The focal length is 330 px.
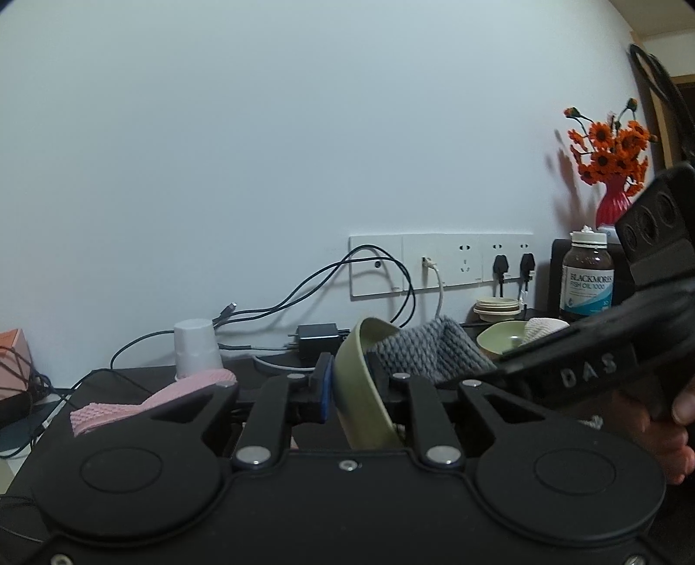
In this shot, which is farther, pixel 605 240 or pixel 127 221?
pixel 605 240

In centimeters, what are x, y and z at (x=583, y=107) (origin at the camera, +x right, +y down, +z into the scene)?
(67.9, -51.2, 65.2)

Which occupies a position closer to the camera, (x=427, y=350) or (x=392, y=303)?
(x=427, y=350)

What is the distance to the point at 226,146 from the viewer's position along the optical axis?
0.401 metres

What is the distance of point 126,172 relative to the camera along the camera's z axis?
356 millimetres

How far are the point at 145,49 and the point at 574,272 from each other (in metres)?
0.766

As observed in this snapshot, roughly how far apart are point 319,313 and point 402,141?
30.2 cm

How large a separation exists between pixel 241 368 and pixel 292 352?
83 mm

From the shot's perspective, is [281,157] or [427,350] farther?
[281,157]

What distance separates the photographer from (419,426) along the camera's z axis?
2.85 inches

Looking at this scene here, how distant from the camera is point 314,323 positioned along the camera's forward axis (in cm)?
47.4

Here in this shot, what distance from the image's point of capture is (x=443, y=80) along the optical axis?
19.52 inches

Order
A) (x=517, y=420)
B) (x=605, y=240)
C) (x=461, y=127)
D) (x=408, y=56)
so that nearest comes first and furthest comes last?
(x=517, y=420) < (x=605, y=240) < (x=408, y=56) < (x=461, y=127)

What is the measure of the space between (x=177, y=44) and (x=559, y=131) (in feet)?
2.715

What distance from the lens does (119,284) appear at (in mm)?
372

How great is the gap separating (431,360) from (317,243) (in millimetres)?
327

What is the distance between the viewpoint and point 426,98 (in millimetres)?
489

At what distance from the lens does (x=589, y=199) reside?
68.0cm

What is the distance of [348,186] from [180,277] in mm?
273

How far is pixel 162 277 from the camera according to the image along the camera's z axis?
39.4 cm

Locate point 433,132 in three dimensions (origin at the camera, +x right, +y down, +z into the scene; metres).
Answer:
(0.144, -0.258, 0.502)

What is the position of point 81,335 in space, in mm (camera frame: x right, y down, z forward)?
(-397, 77, 354)

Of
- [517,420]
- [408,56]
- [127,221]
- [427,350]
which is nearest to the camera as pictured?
[517,420]
